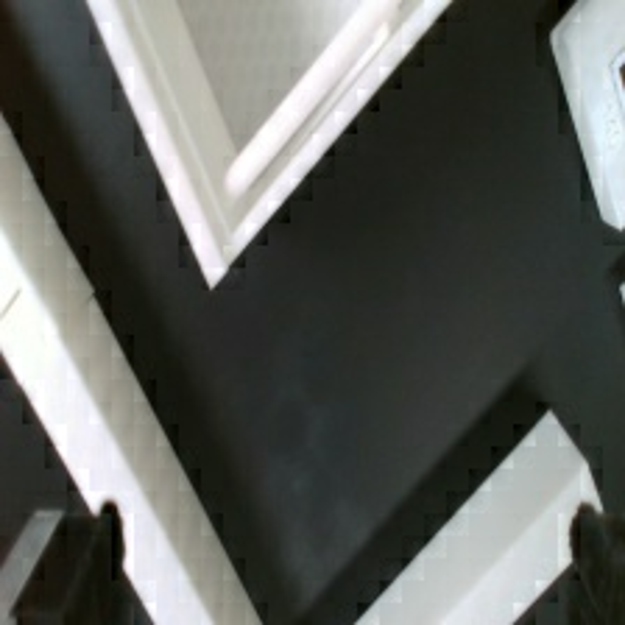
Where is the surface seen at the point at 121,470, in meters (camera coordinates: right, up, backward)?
(-0.079, -0.037, -0.178)

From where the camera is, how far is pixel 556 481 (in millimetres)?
189

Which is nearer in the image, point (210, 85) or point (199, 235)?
point (199, 235)

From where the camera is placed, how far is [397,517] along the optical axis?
0.715 ft

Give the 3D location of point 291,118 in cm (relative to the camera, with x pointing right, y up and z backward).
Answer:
(-0.8, 3.3, -13.7)

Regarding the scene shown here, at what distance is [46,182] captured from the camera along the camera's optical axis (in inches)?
7.36

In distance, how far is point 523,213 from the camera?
0.196 metres

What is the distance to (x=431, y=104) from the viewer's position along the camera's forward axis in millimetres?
187

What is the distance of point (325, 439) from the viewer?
0.691 feet

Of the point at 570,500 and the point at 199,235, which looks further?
the point at 570,500

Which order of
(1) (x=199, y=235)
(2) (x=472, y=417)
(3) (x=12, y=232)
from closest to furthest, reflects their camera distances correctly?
(1) (x=199, y=235) < (3) (x=12, y=232) < (2) (x=472, y=417)

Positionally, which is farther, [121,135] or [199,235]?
[121,135]

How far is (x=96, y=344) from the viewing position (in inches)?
7.31

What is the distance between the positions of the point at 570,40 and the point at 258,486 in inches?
6.81

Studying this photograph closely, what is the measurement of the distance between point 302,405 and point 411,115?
8.8 centimetres

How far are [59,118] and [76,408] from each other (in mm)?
68

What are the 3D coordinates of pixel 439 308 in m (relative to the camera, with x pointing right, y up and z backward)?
(0.056, 0.000, -0.202)

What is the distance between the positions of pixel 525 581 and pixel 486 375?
0.172 feet

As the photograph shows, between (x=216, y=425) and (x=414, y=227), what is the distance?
0.344ft

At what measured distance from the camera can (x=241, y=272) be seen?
196mm

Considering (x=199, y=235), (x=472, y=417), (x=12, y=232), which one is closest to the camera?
(x=199, y=235)

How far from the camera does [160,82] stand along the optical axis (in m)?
0.130

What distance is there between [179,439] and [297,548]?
0.065 m
